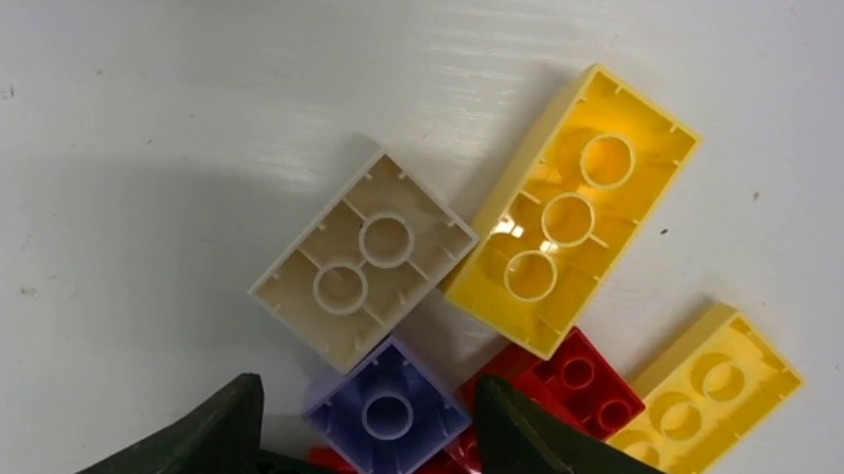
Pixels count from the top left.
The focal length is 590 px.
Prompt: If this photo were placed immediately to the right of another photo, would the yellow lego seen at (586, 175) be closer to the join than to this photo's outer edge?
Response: no

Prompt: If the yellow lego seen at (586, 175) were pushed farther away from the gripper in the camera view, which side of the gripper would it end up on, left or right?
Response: right

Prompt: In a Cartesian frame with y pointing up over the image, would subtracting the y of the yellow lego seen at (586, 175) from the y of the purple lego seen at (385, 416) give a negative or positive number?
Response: negative

